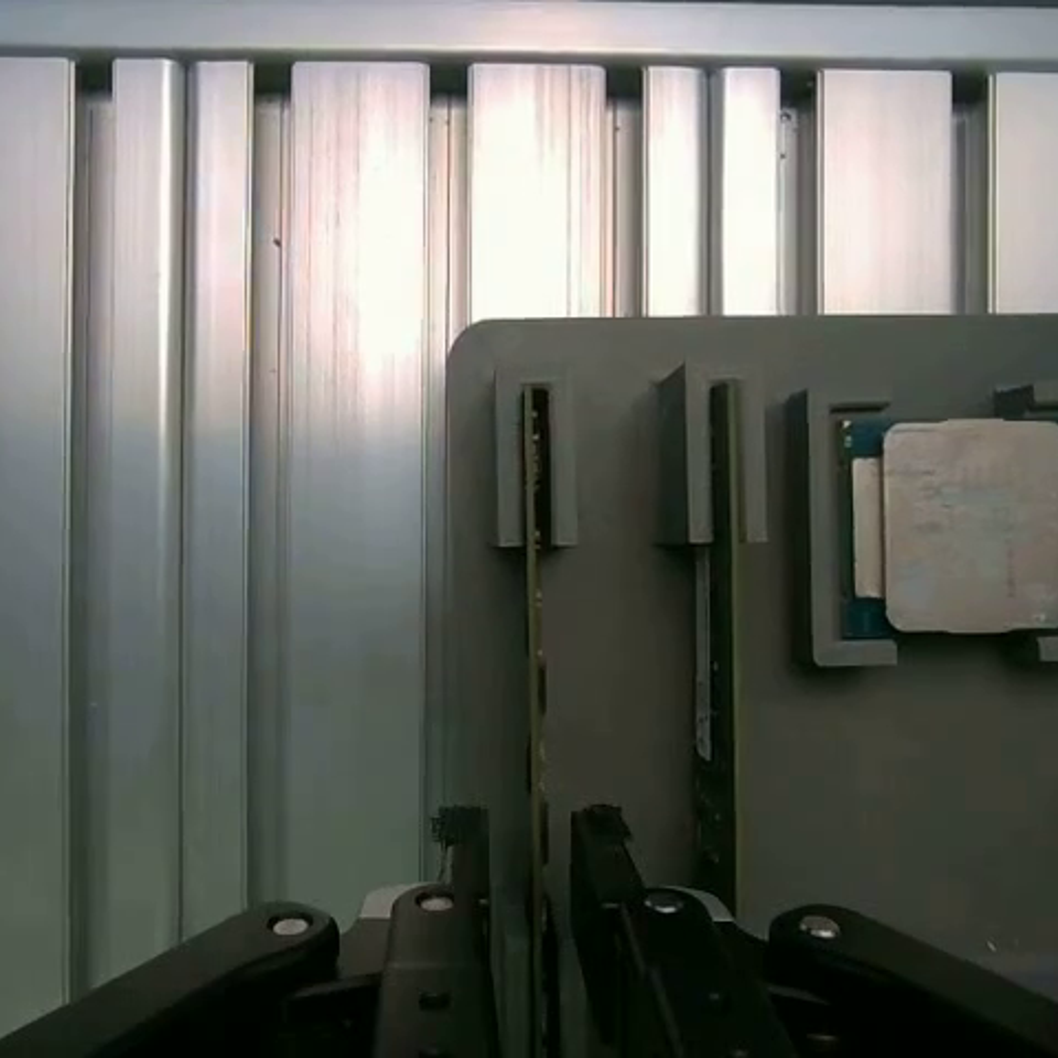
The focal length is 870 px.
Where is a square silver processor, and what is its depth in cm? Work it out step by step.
Location: (984, 494)
Edge pixels: (985, 419), (985, 633)
Apparent size = 633 - 419 = 214 px
True size: about 4.3 cm
Distance from the camera = focal length * true size / apparent size = 870 * 4.3 / 214 = 17.5 cm
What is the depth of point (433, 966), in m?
0.088
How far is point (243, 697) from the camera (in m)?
0.193
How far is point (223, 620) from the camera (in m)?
0.193
